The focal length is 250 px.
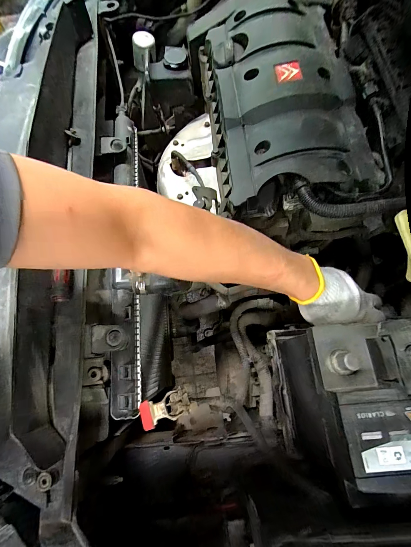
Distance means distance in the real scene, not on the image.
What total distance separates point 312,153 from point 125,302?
1.126 feet

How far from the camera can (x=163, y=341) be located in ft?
2.20

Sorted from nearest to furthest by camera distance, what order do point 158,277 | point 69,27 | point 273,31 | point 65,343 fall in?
point 65,343 < point 158,277 < point 273,31 < point 69,27

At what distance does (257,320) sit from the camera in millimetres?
503

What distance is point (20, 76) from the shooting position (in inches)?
22.96

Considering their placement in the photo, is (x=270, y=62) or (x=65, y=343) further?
(x=270, y=62)

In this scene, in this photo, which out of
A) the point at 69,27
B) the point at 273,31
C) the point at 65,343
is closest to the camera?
the point at 65,343

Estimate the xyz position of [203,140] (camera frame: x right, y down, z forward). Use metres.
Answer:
(-0.007, -0.295, 0.572)

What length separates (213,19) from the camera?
49.5 cm

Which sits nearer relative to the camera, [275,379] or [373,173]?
[373,173]

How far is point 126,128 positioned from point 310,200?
0.38m

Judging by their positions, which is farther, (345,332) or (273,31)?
(273,31)

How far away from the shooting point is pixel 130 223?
21.2cm

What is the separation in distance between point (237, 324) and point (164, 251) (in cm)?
30.4

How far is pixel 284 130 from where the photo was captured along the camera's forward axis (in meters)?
0.36

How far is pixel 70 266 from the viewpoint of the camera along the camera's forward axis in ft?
0.67

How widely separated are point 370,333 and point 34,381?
395 mm

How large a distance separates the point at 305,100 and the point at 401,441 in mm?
430

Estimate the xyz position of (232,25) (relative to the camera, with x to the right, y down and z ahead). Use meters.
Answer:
(0.048, -0.451, 0.483)

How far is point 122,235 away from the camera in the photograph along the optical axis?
8.34 inches

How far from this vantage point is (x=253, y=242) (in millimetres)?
281

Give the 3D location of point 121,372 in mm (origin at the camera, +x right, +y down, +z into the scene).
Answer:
(-123, 145, 345)

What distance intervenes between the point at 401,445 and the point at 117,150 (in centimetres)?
55.2
